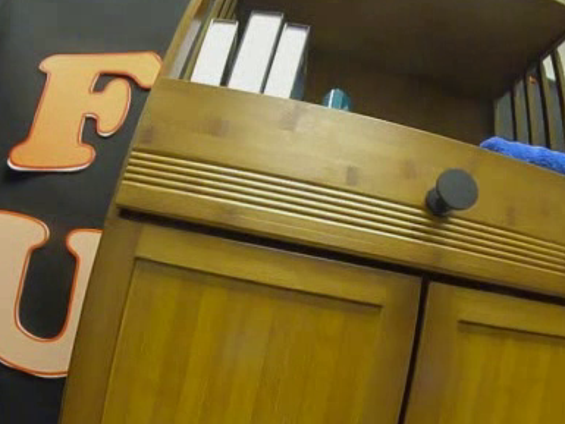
point <452, 66> or point <380, 223> nearer camera = point <380, 223>
point <486, 217> or point <144, 363> nearer camera = point <144, 363>
depth of point <272, 238> (inches) = 15
camera depth of point <410, 386> (inches) = 15
point <336, 376> depth (from camera) (inches) = 14
est. distance point <410, 386> to point <486, 217> (inches) = 8
direct distance point <144, 363>–point <452, 66> (inches) = 33
